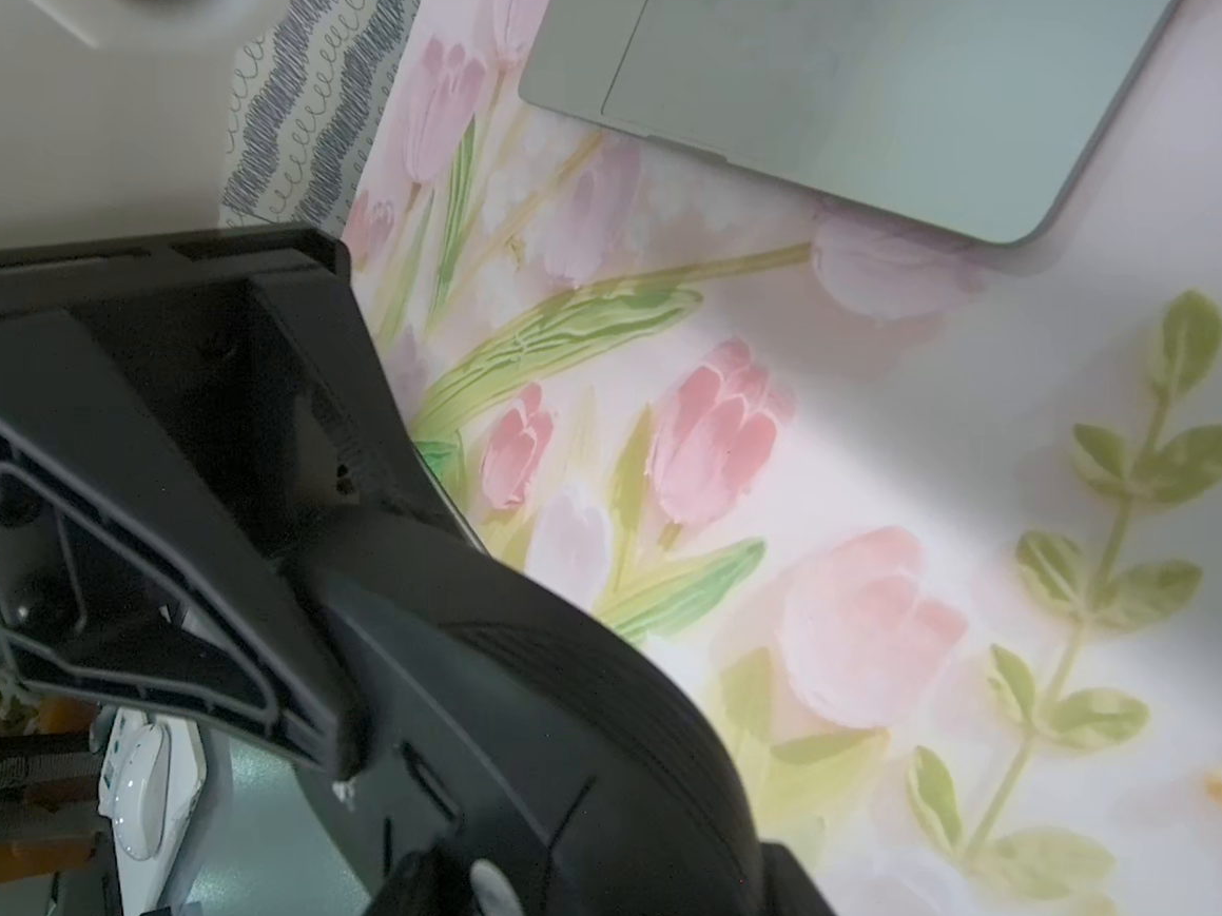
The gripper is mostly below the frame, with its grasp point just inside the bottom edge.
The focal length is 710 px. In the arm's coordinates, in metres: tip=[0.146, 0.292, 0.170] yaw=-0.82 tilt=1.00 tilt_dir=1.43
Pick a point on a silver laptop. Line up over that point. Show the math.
Silver laptop: pixel (888, 35)
Spot straight below the gripper: (591, 888)
Offset right in the picture ≈ 0.003 m
Offset up in the picture ≈ 0.232 m
Picture right, in the arm's axes = (cos(yaw), sin(yaw)) = (cos(-0.82), sin(-0.82)) = (0.682, -0.731)
Picture up, in the arm's axes = (-sin(yaw), cos(yaw)) = (0.731, 0.682)
Move = offset right * picture right + offset up * picture up = 0.003 * (0.682, -0.731) + 0.232 * (0.731, 0.682) = (0.172, 0.156) m
Goal = tip + move = (0.146, 0.292) + (0.172, 0.156) = (0.318, 0.448) m
Length of the move = sqrt(0.172^2 + 0.156^2) = 0.232 m
Lined up before moving (within 0.02 m)? 0.232 >= 0.02, so no
